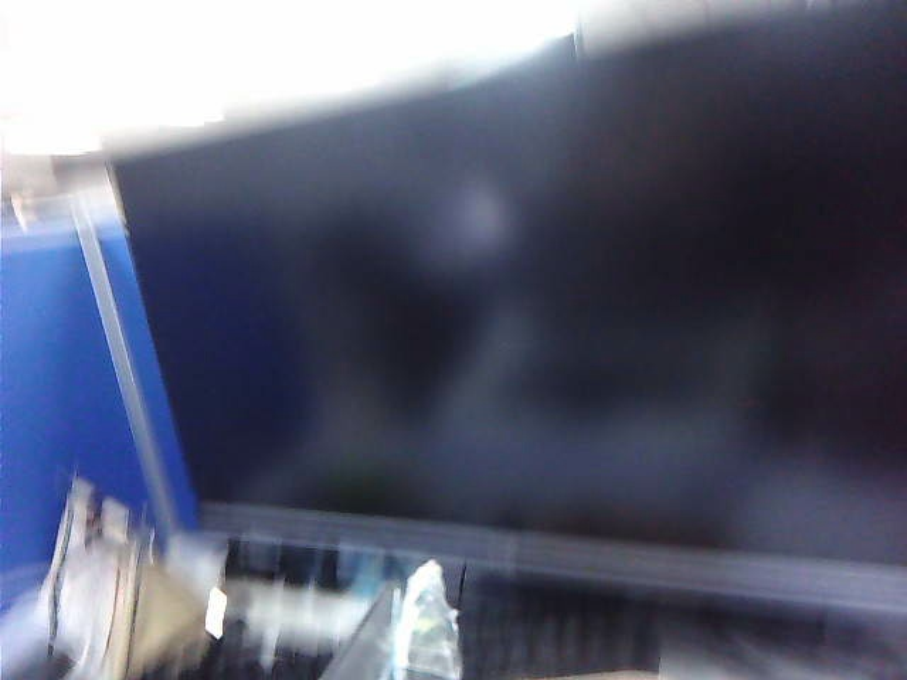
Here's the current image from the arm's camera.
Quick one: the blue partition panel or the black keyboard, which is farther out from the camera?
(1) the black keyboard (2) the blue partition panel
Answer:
2
